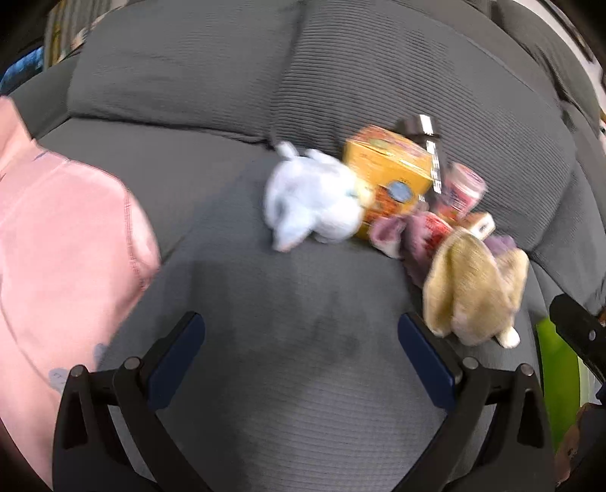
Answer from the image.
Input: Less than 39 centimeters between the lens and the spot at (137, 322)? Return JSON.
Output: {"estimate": true}
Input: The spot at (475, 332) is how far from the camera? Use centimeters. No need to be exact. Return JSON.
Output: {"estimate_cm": 17}
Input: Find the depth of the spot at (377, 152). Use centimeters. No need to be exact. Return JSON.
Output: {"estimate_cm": 21}
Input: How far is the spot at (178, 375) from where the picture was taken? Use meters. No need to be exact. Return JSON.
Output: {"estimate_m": 0.07}
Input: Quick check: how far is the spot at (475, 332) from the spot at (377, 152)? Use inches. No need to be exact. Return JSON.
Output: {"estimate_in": 8}
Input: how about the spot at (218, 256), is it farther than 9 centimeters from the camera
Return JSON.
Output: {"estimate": true}
